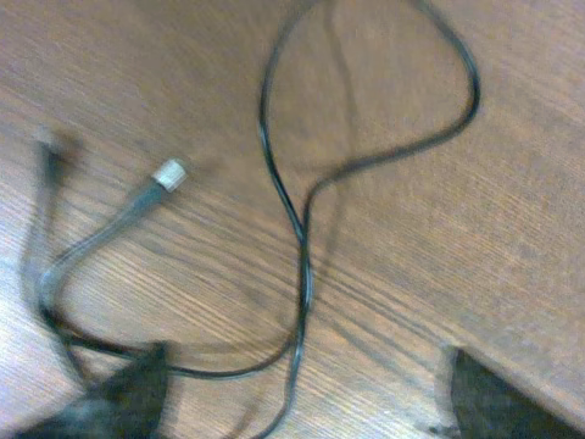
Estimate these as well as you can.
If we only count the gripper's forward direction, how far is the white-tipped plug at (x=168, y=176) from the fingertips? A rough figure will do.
Around 0.11 metres

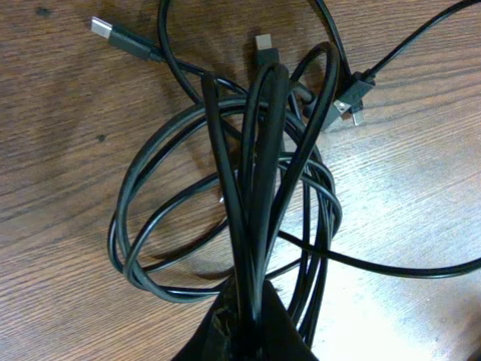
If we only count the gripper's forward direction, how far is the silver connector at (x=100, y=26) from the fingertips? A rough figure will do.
Around 0.07 metres

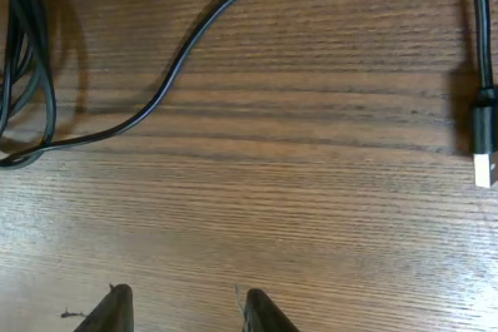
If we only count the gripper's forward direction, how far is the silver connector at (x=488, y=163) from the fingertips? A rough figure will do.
Around 0.05 metres

